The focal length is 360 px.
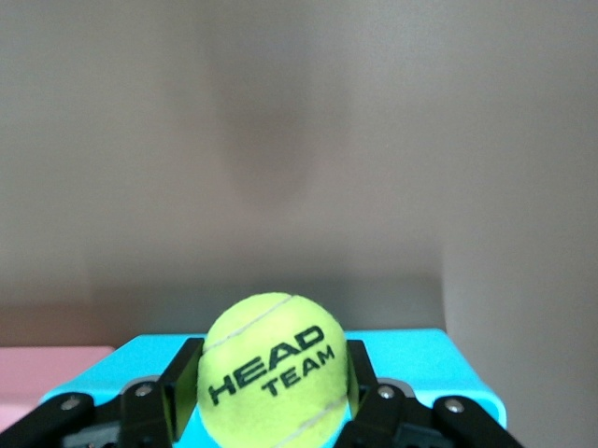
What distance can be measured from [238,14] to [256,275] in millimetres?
211

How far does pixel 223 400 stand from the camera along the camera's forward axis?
128 mm

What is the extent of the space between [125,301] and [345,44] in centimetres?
29.7

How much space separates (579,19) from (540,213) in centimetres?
13.7

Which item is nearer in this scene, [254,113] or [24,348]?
[254,113]

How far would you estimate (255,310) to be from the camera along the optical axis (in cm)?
14.0

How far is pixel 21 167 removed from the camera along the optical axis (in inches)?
12.82

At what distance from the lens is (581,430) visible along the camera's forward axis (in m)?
0.310

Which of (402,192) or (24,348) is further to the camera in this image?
(24,348)

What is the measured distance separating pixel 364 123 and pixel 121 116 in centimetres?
20.3

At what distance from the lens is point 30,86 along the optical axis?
0.309 meters

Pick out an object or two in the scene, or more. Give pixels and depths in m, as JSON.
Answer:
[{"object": "ball", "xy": [273, 373], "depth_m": 0.127}]

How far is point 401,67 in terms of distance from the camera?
0.270 m

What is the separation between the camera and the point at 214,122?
29.6 cm

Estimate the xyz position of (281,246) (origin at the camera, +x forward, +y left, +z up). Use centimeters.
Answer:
(31.0, 1.7, -1.8)

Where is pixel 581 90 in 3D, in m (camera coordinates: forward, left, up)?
(0.258, -0.202, 0.098)

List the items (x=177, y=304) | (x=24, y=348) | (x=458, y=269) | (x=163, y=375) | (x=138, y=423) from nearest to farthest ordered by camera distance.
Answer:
(x=138, y=423)
(x=163, y=375)
(x=458, y=269)
(x=177, y=304)
(x=24, y=348)

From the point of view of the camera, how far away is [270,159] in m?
0.296
